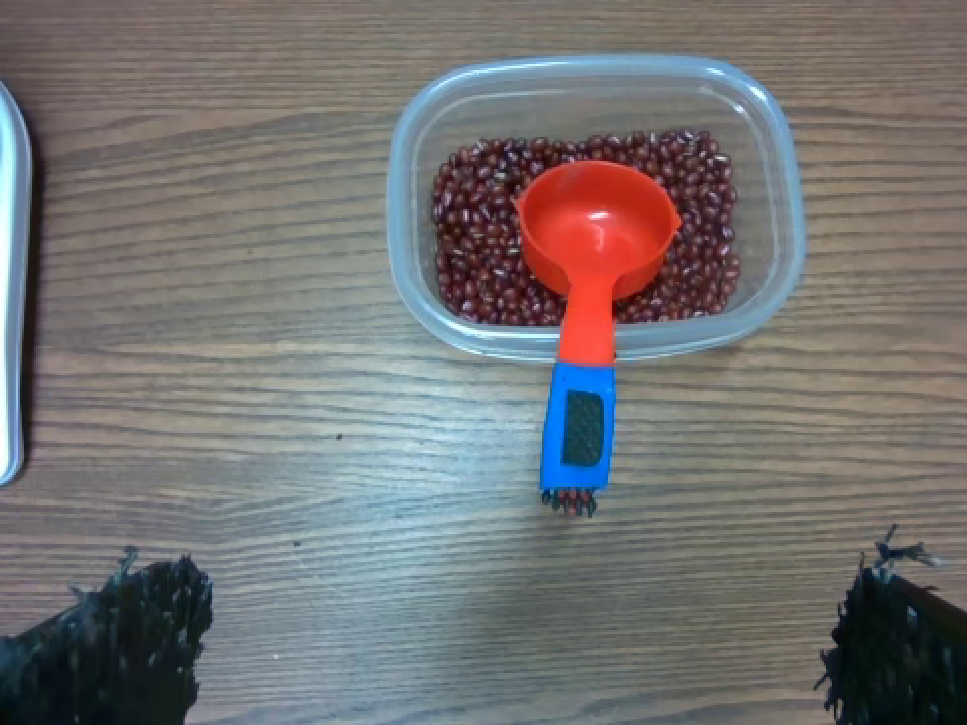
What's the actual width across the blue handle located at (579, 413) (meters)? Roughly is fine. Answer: about 0.02 m
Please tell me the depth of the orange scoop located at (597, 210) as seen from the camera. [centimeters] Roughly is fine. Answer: about 29 cm
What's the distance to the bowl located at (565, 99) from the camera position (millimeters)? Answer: about 271 mm
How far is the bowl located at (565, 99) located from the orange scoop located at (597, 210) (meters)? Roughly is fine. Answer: about 0.05 m
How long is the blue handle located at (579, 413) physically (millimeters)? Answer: about 43 mm
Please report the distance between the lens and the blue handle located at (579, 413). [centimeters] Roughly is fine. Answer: about 22 cm
